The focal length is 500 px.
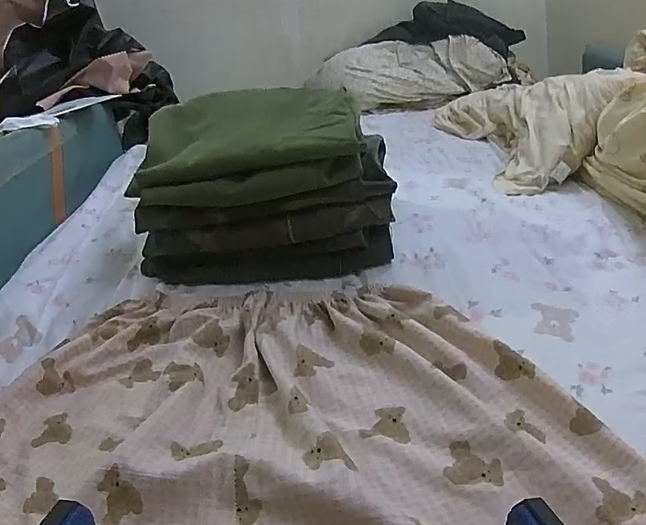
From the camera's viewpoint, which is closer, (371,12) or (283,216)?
(283,216)

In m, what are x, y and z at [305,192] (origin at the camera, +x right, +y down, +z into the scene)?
(-0.018, -0.077, 0.539)

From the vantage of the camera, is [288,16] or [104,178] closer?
[104,178]

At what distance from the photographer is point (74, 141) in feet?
3.10

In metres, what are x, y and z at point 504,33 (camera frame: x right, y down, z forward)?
(0.594, -0.785, 1.449)

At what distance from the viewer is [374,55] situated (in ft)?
4.80

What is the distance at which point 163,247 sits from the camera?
56.0 centimetres

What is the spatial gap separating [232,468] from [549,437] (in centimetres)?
23.3

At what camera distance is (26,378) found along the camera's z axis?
1.344ft

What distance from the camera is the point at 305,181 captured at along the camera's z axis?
528 mm

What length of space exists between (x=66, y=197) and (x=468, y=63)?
118.6 centimetres

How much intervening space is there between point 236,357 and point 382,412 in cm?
15.1

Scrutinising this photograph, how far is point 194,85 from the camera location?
1.54 meters

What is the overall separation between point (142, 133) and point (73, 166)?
44.3 centimetres

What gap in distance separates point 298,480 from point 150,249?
36.7 cm

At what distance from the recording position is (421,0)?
1495 mm

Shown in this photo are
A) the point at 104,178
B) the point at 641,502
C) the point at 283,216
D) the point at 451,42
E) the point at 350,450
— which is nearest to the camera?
the point at 641,502

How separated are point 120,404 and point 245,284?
21.1 centimetres

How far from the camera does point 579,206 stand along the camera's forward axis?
0.70m

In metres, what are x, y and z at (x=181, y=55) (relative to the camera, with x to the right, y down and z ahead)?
(-0.445, -0.698, 1.493)

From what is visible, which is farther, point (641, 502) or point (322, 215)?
point (322, 215)

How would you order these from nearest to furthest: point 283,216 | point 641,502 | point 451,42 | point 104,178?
point 641,502, point 283,216, point 104,178, point 451,42

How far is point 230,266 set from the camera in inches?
22.32
